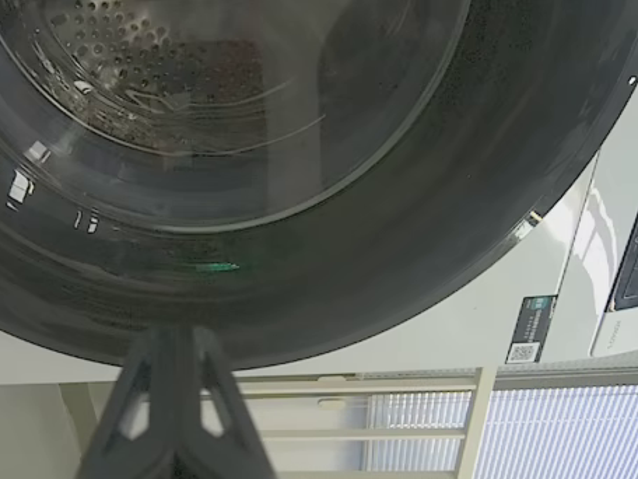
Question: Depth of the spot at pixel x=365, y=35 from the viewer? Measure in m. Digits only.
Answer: 0.416

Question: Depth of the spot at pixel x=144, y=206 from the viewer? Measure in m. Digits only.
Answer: 0.446

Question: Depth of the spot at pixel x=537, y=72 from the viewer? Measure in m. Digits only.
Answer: 0.402

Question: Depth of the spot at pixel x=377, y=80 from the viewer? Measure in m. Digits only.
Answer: 0.425

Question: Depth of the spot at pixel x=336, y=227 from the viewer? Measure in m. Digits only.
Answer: 0.449

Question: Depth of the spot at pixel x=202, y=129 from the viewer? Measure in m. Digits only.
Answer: 0.444

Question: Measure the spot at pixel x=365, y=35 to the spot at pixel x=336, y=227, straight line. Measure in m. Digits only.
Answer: 0.117

